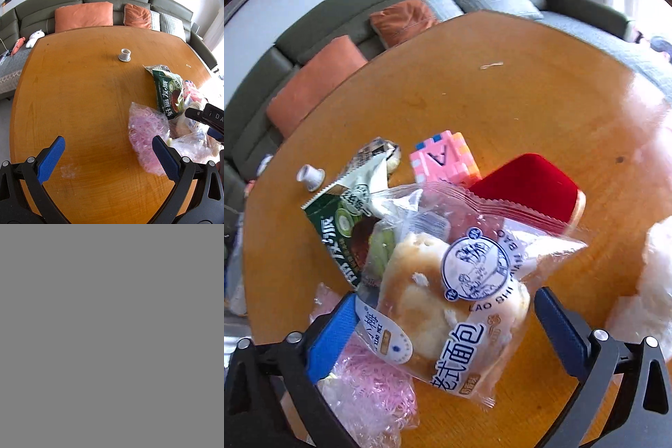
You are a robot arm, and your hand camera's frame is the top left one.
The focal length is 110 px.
[request] What is the depth value of point (153, 26)?
[reply] Around 749 millimeters.
[request] Please compute the straight-line distance between point (76, 119) and point (35, 109).
[reply] Around 102 millimeters.
[request] Camera-to-small white cap @ (124, 55) range?
[reply] Around 246 millimeters.
[request] Please compare point (25, 91) and point (45, 175) and say which is nearer to the camera.
[reply] Point (45, 175).
[request] Please determine how far apart point (45, 175) and the small white cap @ (124, 55) are.
[reply] Around 283 millimeters.
[request] please estimate depth for point (35, 109)
[reply] Around 187 millimeters.
[request] what depth is point (52, 110) at
[reply] Around 191 millimeters.
[request] What's the range from the camera to point (145, 167)?
[reply] Around 154 millimeters.
